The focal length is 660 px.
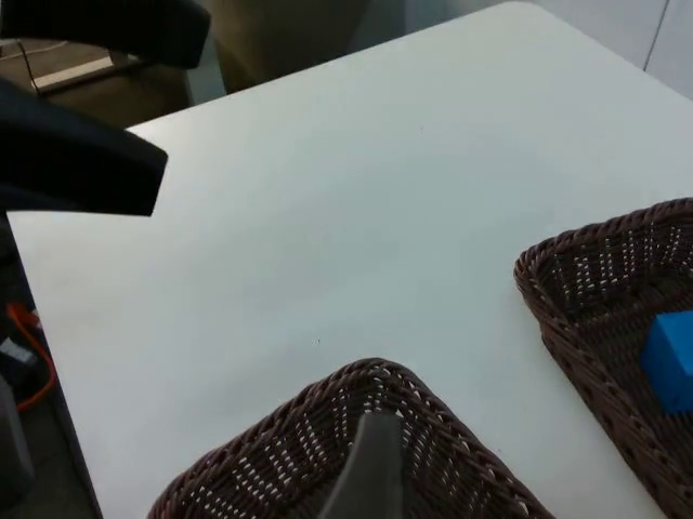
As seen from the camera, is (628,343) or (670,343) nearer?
(670,343)

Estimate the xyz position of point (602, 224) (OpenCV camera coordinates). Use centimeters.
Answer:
(19.7, -4.1, 50.8)

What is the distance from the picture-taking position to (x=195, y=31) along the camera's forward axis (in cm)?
22.1

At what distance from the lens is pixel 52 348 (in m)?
0.535

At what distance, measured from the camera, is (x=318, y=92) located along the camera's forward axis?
2.489ft

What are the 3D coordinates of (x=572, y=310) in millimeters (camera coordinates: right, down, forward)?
(178, 26, 522)

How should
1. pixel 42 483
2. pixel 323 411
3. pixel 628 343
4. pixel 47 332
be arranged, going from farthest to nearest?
1. pixel 42 483
2. pixel 47 332
3. pixel 628 343
4. pixel 323 411

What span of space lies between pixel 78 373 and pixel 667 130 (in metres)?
0.614

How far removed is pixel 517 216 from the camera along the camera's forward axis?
61.7cm

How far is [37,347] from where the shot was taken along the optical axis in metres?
1.408

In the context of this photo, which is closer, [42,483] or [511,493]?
[511,493]

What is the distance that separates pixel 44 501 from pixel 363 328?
3.205 ft

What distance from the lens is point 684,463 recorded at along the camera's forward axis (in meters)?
0.441

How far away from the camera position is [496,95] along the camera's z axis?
0.743 meters

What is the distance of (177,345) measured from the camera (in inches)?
21.01

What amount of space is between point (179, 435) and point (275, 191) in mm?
267

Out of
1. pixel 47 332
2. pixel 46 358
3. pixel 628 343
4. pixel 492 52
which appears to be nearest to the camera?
pixel 628 343

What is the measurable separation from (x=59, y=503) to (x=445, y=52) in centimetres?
104.2

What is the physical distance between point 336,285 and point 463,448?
0.682ft

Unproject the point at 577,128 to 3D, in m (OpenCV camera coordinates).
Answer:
(0.244, -0.158, 0.700)

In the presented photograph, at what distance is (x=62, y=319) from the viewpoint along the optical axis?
55.4cm

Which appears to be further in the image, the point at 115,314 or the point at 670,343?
the point at 115,314

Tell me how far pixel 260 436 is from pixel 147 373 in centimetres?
14.7
